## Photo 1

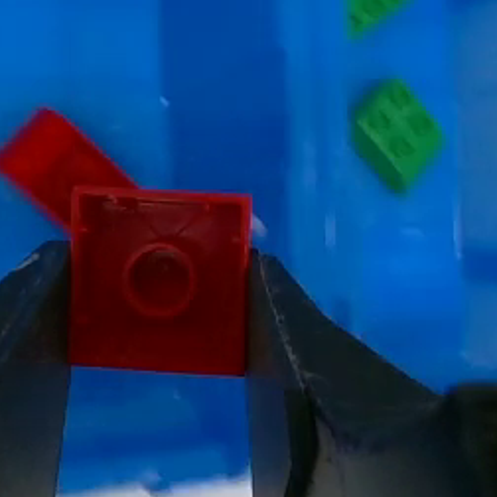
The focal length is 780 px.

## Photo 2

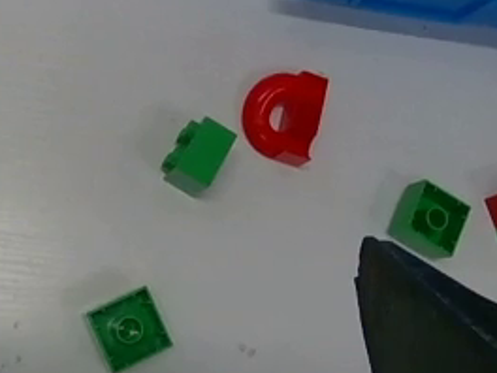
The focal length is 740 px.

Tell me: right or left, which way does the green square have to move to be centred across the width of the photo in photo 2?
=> right
